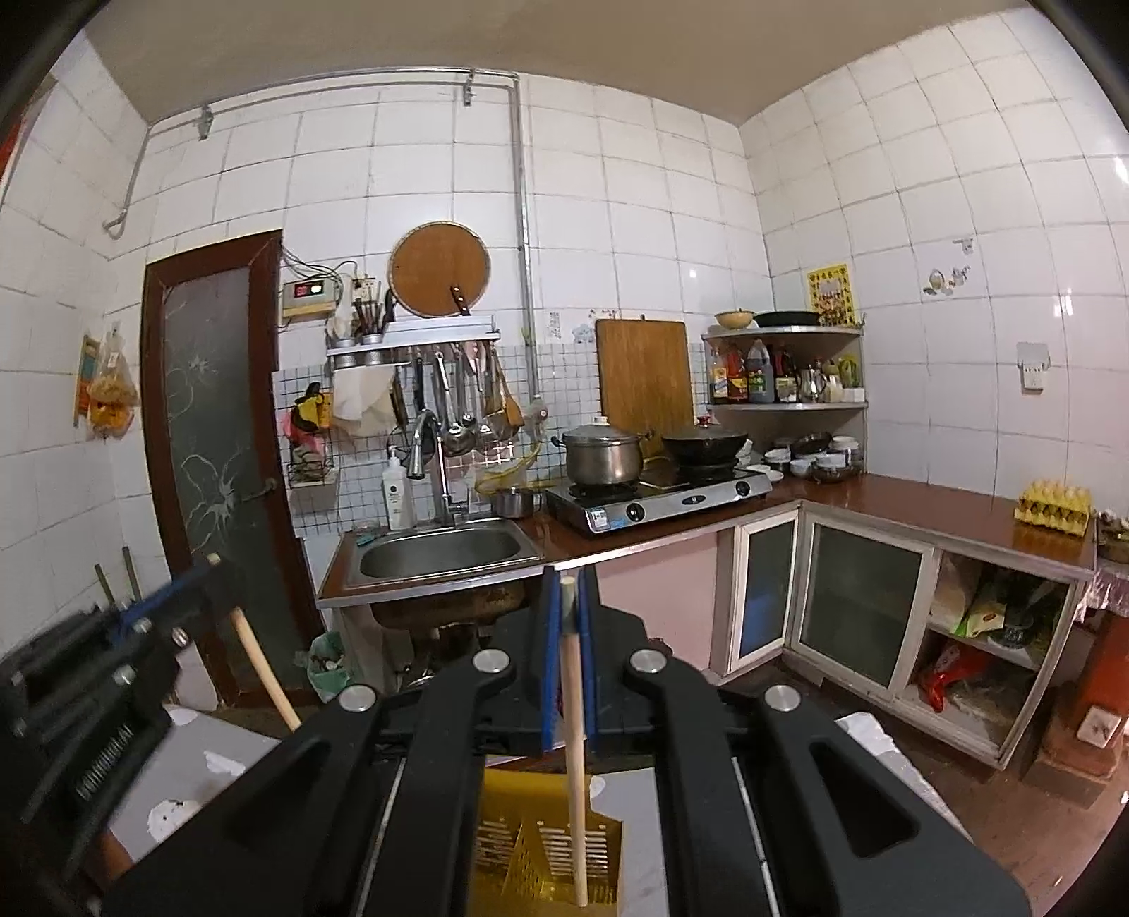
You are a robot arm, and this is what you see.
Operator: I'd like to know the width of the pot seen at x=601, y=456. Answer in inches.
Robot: 9.8 in
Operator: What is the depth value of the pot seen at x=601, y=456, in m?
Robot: I'd estimate 1.275 m.
